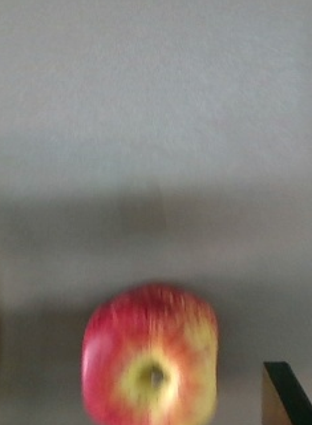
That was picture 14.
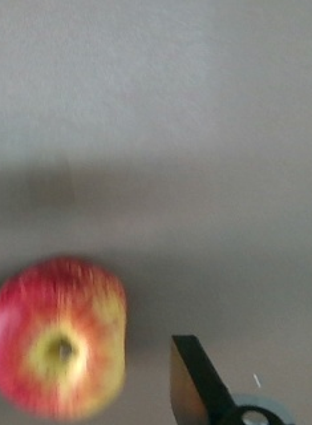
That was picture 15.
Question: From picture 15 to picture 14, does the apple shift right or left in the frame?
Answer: right

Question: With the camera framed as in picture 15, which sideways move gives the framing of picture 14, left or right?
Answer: left

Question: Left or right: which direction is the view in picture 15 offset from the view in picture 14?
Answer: right

